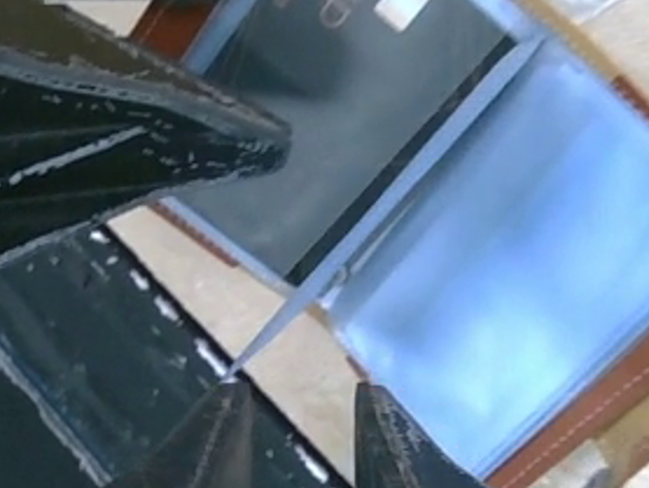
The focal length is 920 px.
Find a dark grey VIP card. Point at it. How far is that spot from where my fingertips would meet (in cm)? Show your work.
Where the fingertips would meet: at (296, 405), depth ≈ 14.9 cm
Dark grey VIP card: at (363, 47), depth ≈ 21.3 cm
Forward = object depth - fingertip depth = 21.3 - 14.9 = 6.4 cm
Right of the fingertips ≈ 1.5 cm
Down from the fingertips ≈ -7.5 cm
Straight-line distance = sqrt(forward^2 + right^2 + down^2) = sqrt(6.4^2 + 1.5^2 + (-7.5)^2) = 10.0 cm
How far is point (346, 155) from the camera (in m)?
0.222
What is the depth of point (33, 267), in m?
0.311
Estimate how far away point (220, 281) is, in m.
0.278
